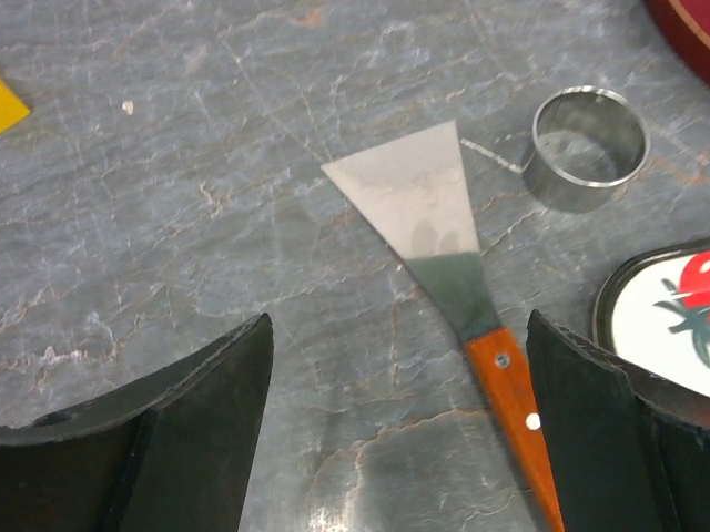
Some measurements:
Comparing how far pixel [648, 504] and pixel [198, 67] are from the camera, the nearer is pixel [648, 504].
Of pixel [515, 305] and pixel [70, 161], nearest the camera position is pixel [515, 305].
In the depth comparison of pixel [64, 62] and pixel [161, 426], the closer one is pixel [161, 426].
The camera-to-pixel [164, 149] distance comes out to 28.9 cm.
